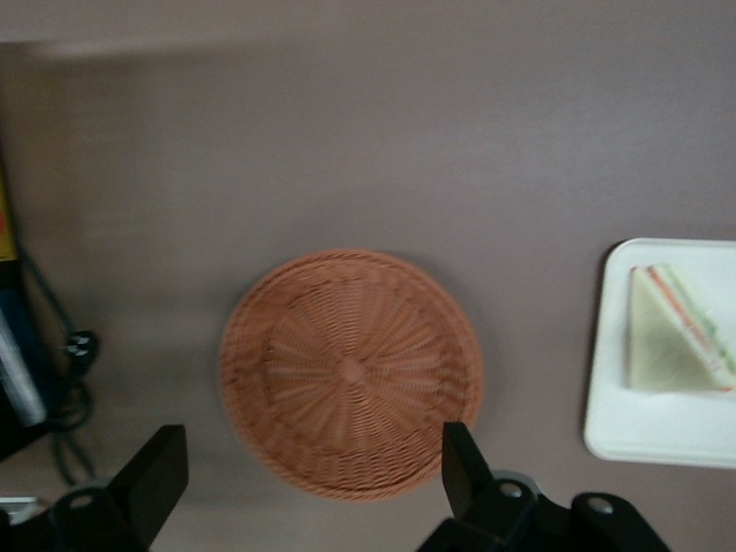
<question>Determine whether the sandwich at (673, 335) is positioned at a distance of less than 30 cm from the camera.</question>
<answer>No</answer>
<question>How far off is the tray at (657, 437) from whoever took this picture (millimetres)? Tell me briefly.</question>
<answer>In this image, the depth of the tray at (657, 437) is roughly 532 mm.</answer>
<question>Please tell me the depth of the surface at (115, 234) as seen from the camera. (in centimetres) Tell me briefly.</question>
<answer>The surface at (115, 234) appears at a camera distance of 54.7 cm.</answer>
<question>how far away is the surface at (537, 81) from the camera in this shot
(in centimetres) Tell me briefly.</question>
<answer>The camera sees the surface at (537, 81) at a depth of 48.2 cm.</answer>
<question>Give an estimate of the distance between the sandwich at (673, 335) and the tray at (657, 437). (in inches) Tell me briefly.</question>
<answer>Going straight from the sandwich at (673, 335) to the tray at (657, 437) covers 5.1 in.</answer>
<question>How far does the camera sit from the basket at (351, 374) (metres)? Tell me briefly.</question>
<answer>Looking through the camera, the basket at (351, 374) is about 0.539 m away.</answer>
